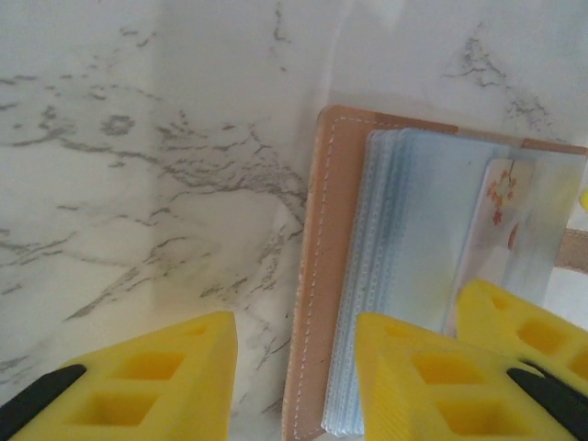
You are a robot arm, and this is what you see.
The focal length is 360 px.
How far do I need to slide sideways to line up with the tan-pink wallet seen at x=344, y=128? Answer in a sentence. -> Relative to the jaws, the side-to-side position of the tan-pink wallet seen at x=344, y=128 is 12 millimetres right.
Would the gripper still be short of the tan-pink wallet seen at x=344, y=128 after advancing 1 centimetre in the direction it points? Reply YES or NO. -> YES
